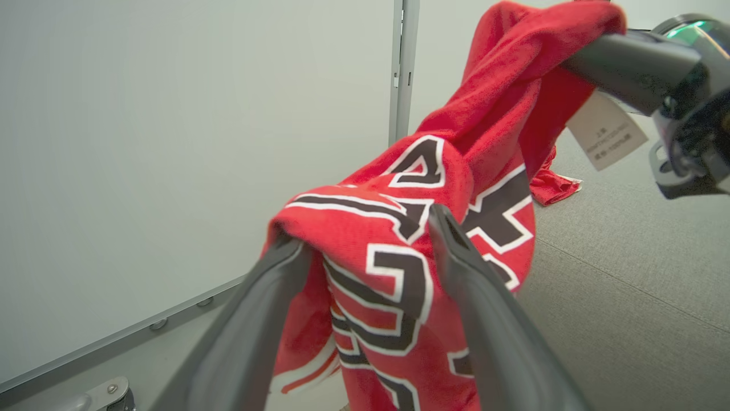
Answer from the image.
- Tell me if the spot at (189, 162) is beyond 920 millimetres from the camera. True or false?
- false
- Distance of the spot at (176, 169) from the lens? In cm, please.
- 49.8 centimetres
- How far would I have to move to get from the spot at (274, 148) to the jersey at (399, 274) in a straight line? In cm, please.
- 57.6 centimetres
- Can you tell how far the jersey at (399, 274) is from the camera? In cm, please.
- 8.4 centimetres
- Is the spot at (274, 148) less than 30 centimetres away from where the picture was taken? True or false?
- false
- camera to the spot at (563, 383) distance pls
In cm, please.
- 4.9 centimetres
